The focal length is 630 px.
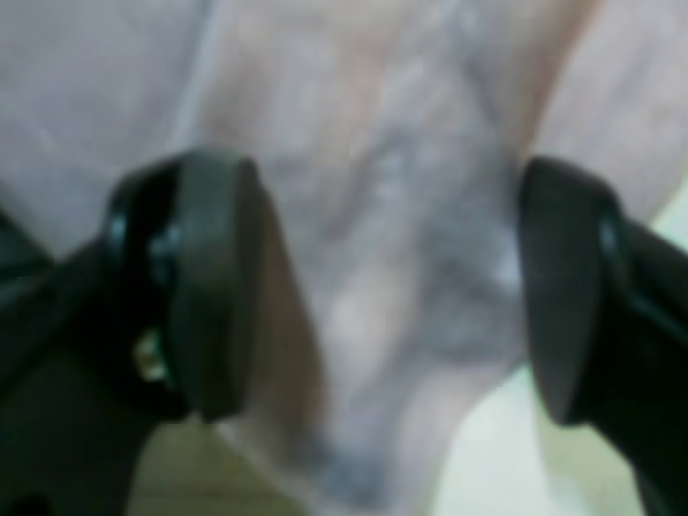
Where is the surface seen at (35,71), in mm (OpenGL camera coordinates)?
(-62, 38, -132)

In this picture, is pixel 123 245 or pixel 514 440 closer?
pixel 123 245

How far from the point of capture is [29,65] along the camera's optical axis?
5.20 inches

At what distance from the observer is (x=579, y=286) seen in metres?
0.082

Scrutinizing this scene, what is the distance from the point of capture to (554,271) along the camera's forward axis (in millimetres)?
89

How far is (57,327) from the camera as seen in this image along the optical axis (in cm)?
7.5

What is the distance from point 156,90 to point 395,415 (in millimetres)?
78

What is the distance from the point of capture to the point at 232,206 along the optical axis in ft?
0.287

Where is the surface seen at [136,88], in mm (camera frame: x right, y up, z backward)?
(-41, 34, -129)

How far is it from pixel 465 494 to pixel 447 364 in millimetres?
32

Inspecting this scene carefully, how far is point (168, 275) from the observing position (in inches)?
3.29

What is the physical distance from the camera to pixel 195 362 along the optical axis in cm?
8.7

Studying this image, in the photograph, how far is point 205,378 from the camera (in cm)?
8.9

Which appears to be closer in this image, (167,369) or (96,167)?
(167,369)

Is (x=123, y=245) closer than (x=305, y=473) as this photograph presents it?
Yes

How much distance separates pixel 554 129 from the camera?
0.097 metres

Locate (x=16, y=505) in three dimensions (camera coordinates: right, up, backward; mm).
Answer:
(-34, -26, -69)

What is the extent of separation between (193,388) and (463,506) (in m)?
0.064

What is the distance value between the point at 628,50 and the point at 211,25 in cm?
7.4
